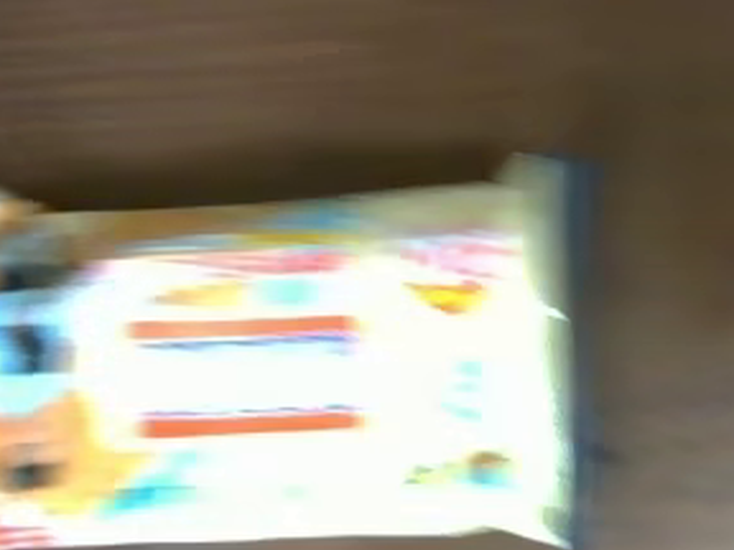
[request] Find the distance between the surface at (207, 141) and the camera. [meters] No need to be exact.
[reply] 0.31 meters.
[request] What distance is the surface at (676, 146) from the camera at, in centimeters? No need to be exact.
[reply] 29 centimeters.
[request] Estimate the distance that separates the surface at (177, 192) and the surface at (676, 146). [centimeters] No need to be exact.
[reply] 18 centimeters.
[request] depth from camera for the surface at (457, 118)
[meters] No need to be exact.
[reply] 0.30 meters.
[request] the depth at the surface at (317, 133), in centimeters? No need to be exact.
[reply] 31 centimeters.
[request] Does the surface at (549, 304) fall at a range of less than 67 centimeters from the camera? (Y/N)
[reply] Y.
